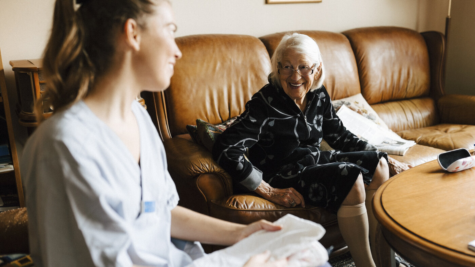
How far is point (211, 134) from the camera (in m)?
1.850
